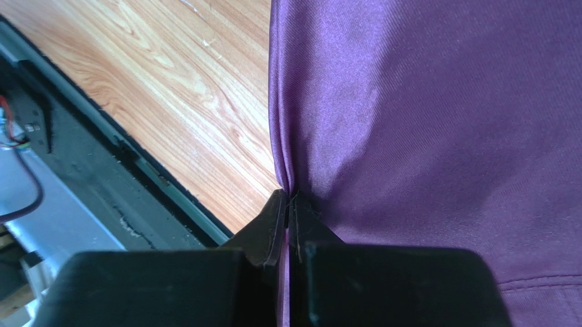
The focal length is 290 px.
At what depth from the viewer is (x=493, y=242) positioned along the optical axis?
0.112 meters

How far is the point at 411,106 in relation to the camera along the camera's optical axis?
0.345ft

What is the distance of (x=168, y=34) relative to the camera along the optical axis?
157 millimetres

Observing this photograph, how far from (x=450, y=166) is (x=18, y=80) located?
0.362 m

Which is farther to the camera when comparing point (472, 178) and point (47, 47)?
point (47, 47)

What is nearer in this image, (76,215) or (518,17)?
(518,17)

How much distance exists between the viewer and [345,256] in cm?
3.4

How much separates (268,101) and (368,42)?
5.0 centimetres

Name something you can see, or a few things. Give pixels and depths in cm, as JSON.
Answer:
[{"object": "napkin", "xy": [423, 122], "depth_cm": 10.6}, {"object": "black rail", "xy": [102, 156], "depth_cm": 26.0}]

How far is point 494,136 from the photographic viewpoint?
97mm

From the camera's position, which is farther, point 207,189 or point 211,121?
point 207,189

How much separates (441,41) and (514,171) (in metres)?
0.051

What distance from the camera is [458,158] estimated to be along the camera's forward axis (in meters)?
0.105

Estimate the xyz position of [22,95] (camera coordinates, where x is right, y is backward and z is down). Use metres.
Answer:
(-0.251, -0.275, -0.064)

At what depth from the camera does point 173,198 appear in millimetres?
244

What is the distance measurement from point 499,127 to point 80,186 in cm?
36.3

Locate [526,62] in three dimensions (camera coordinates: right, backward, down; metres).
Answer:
(0.069, -0.084, -0.029)

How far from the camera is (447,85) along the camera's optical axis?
0.317 feet
